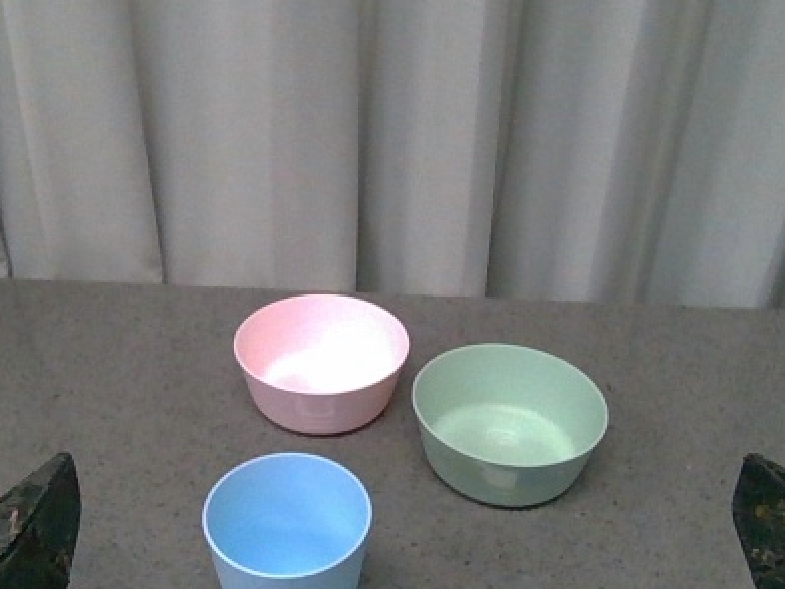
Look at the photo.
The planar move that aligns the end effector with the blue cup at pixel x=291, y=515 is 1 in left and 9 in down.
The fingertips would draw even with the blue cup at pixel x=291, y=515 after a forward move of 9 in.
